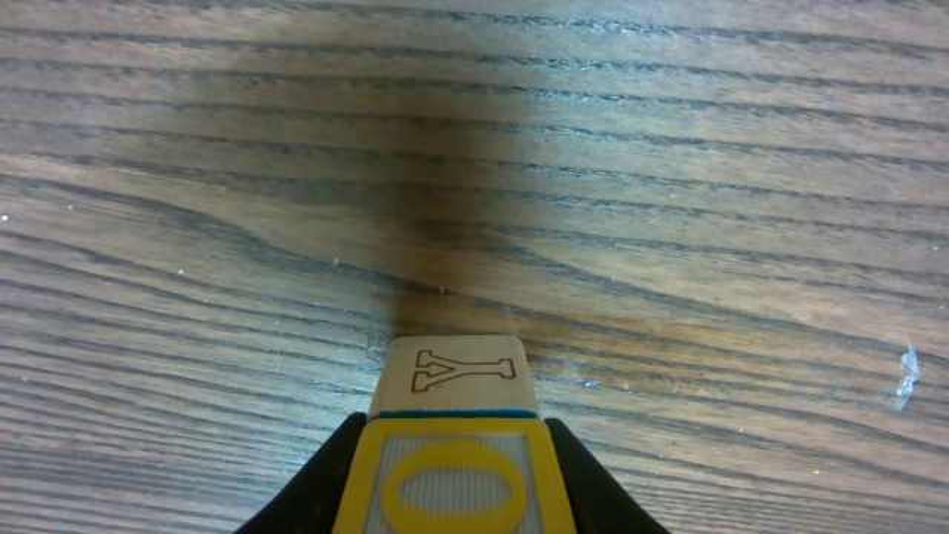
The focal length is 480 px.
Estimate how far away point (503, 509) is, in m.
0.063
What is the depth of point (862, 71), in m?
0.097
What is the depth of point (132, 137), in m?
0.099
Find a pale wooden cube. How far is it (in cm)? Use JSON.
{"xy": [452, 376], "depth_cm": 8.9}
